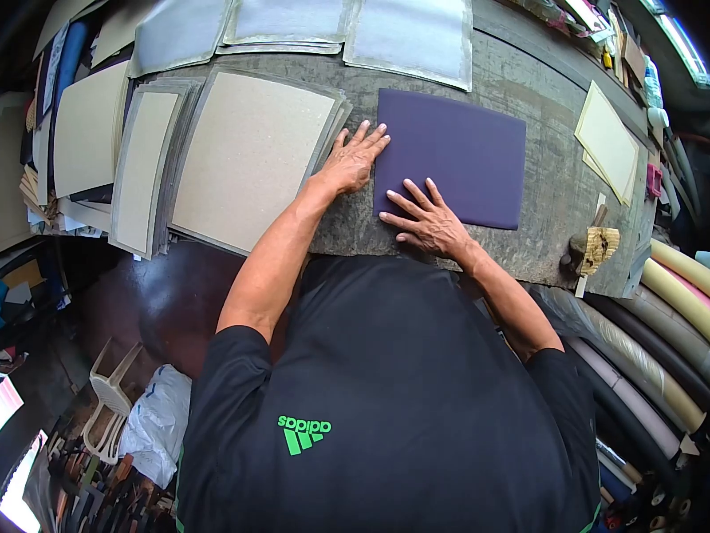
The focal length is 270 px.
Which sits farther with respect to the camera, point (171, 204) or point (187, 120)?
point (171, 204)

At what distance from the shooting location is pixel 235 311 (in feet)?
0.970

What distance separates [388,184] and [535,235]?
37.4 cm

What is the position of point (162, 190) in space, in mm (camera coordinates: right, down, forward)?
(-361, -149, 407)

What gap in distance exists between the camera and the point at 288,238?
34.6 cm

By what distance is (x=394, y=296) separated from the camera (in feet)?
0.984

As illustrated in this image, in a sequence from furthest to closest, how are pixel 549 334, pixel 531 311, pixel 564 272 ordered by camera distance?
1. pixel 564 272
2. pixel 531 311
3. pixel 549 334

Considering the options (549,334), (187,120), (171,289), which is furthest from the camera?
(171,289)

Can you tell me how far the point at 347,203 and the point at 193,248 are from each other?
1228mm

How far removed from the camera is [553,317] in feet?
4.137

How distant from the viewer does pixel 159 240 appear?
1.453 feet

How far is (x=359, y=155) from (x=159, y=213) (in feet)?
1.277

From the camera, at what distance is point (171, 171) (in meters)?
0.411

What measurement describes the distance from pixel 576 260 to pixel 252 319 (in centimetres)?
74.8

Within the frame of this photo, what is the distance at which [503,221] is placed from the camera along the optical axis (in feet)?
1.728

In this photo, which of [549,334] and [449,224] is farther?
[449,224]

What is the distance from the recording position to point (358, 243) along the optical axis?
1.758 ft

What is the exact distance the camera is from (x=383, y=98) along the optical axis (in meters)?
0.442

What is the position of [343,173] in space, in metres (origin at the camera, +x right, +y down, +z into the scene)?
(-0.017, -0.139, 0.390)

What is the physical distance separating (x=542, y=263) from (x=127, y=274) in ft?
6.626

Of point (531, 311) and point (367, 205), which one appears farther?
point (367, 205)

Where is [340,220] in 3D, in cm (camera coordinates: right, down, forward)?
(-2.8, -8.9, 51.8)

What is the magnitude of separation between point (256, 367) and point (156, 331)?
1713mm
